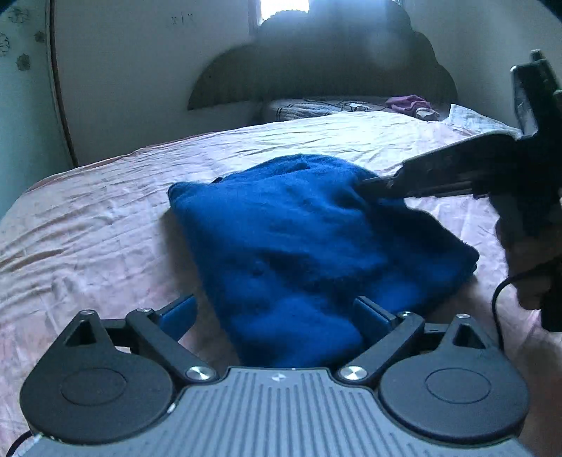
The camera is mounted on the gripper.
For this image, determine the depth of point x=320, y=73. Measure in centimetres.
128.0 centimeters.
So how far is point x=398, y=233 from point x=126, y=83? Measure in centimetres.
144.9 centimeters.
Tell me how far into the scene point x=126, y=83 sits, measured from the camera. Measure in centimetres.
102.3 centimeters.
